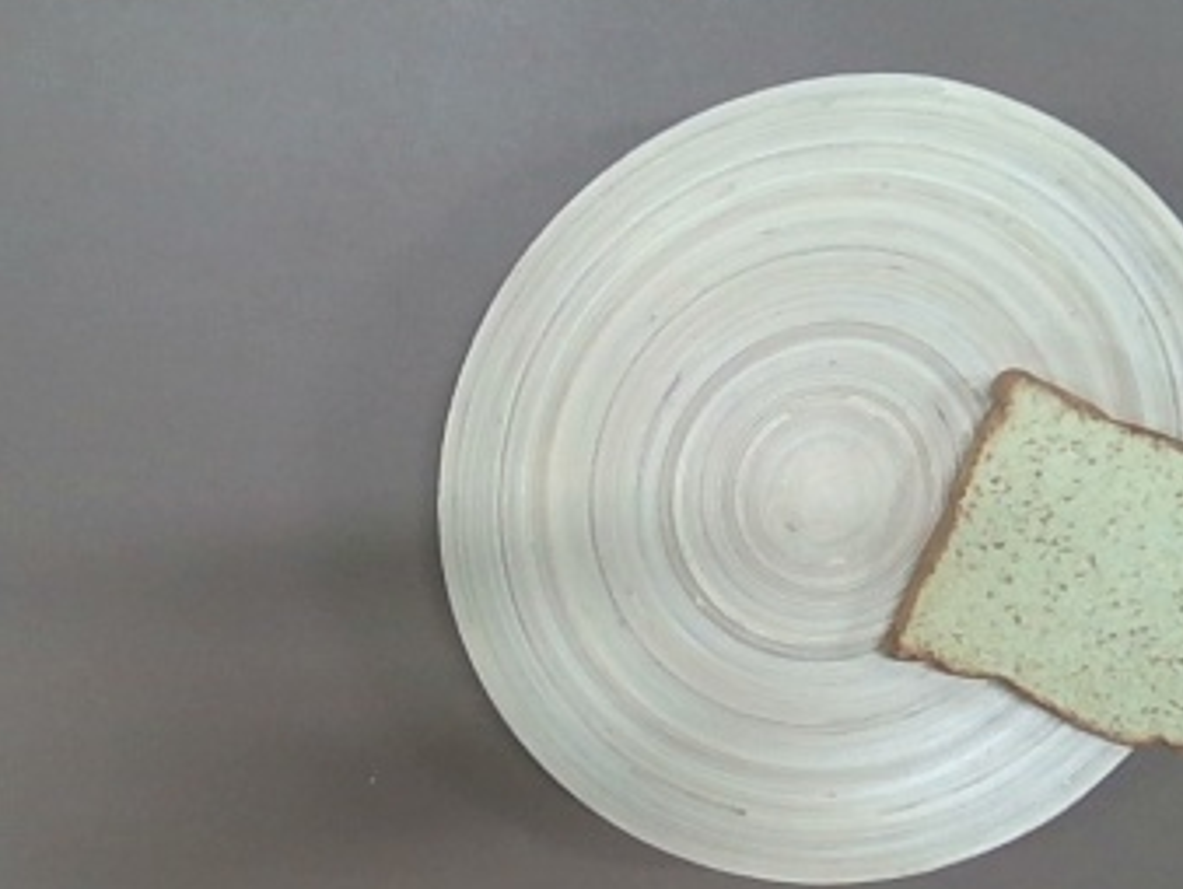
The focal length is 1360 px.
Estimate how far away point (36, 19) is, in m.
0.484
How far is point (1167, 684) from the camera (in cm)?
48.9
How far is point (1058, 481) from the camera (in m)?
0.490
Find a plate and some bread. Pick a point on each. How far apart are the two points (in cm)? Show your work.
Plate: pixel (722, 397), depth ~ 51.2 cm
Bread: pixel (1118, 572), depth ~ 48.8 cm
Offset across the image ~ 15.5 cm
Depth offset = 51.2 - 48.8 = 2.4 cm
Straight-line distance = sqrt(offset across the image**2 + depth offset**2) = sqrt(15.5**2 + 2.4**2) = 15.7 cm
